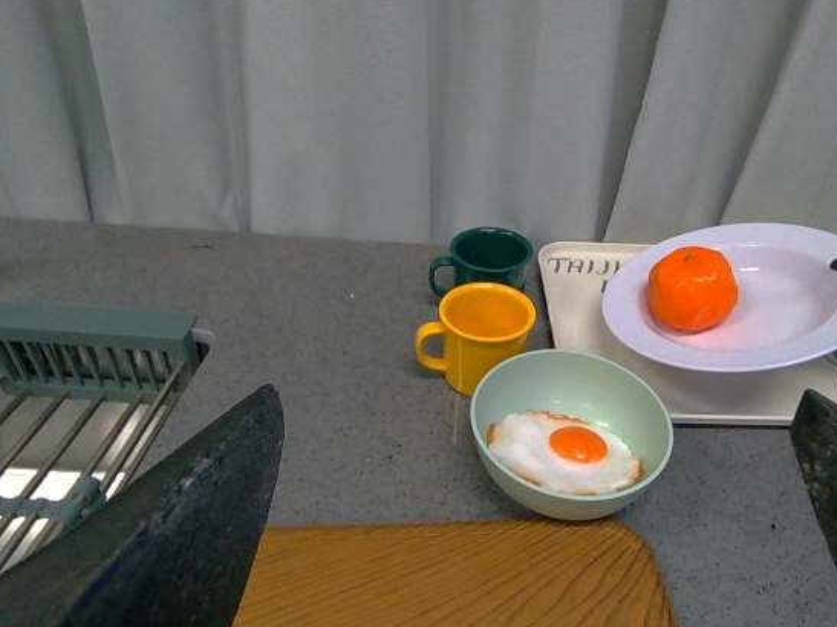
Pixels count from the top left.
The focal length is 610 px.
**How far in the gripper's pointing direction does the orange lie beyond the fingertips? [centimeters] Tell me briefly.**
Approx. 35.1 centimeters.

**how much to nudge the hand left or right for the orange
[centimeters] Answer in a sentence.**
It's 16.7 centimeters right.

